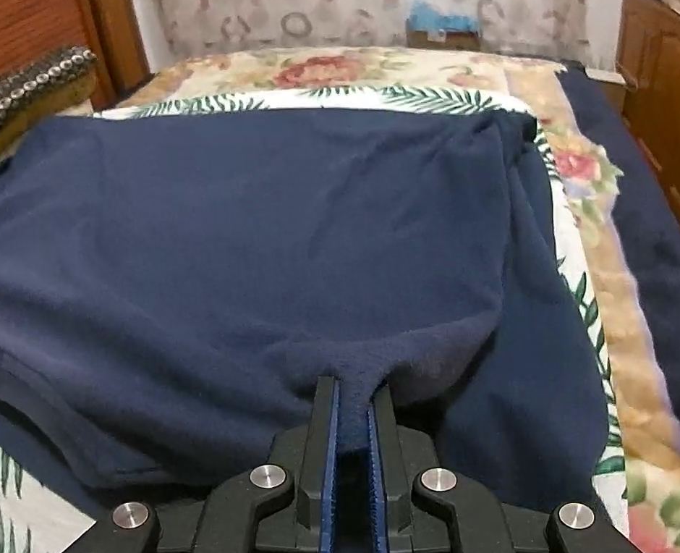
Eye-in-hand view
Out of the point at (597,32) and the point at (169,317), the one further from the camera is the point at (597,32).
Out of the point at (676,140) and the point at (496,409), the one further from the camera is the point at (676,140).
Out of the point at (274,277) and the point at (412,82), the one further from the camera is the point at (412,82).
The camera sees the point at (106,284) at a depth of 21.1 cm.
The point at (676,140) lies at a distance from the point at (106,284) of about 177.2 cm.
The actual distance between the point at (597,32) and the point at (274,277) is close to 220.6 cm.
